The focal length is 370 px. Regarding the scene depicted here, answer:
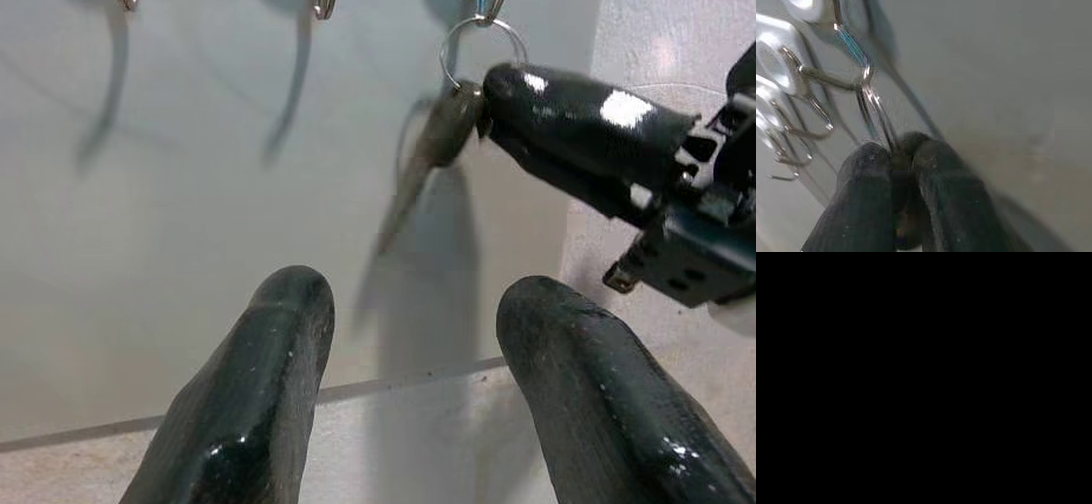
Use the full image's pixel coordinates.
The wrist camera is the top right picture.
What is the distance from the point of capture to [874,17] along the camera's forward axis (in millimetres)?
103

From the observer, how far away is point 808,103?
0.177 m

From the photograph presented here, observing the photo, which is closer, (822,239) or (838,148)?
(822,239)

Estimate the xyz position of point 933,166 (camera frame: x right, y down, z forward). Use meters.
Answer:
(0.002, 0.009, 0.085)

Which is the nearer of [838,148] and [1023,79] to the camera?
[1023,79]

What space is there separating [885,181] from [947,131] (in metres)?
0.039

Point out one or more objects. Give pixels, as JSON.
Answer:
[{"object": "thin ring", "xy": [877, 114]}]

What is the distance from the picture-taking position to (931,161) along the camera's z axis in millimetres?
88

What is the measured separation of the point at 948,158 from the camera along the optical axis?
91 mm

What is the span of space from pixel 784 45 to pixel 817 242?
111mm

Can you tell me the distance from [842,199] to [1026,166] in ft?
0.163

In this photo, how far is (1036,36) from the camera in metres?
0.075

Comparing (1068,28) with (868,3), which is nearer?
(1068,28)

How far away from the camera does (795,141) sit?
240 mm

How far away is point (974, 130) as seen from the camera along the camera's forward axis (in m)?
0.102

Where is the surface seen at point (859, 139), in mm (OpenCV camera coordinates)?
(-30, 7, 169)

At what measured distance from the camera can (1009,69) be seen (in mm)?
83

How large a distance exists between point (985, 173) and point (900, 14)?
0.050m
